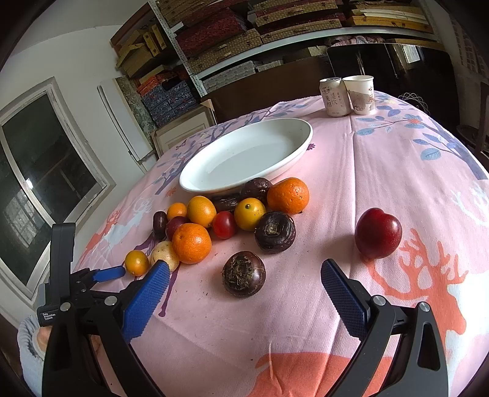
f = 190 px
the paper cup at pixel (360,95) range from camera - 283 millimeters
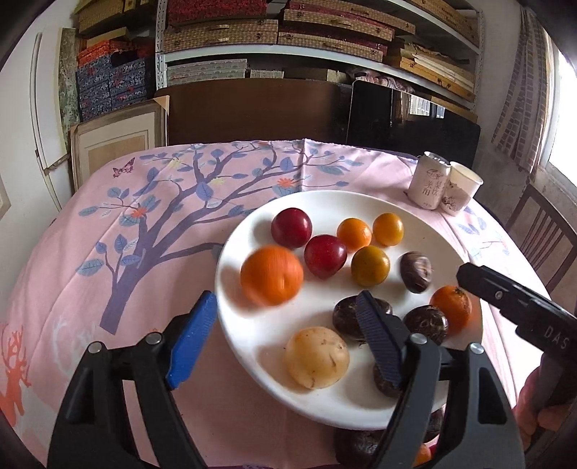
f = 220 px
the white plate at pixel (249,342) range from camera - 131 millimeters
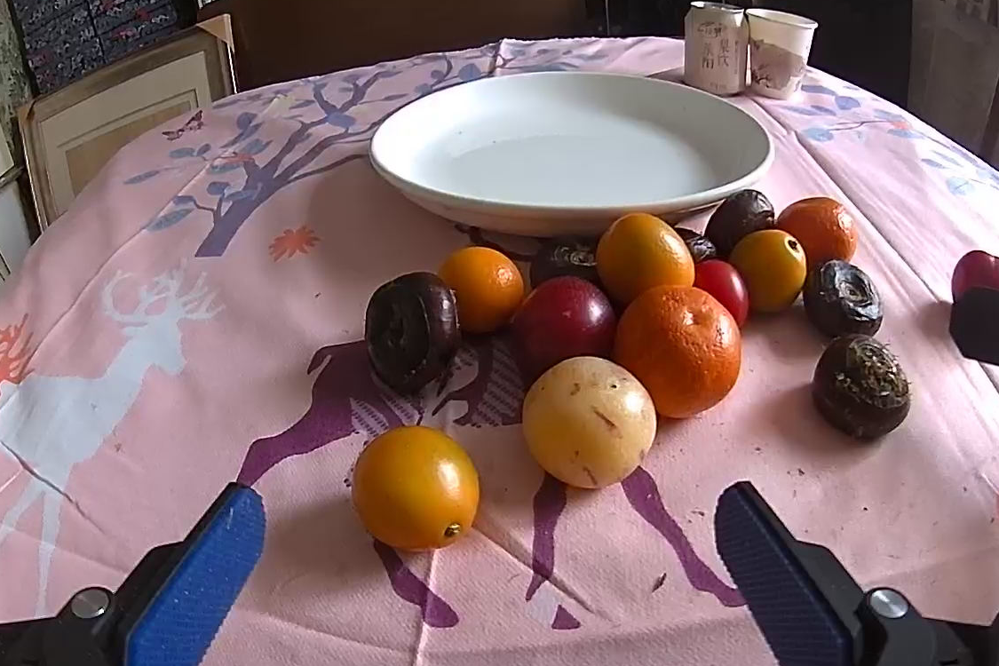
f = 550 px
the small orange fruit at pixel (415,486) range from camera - 143 millimeters
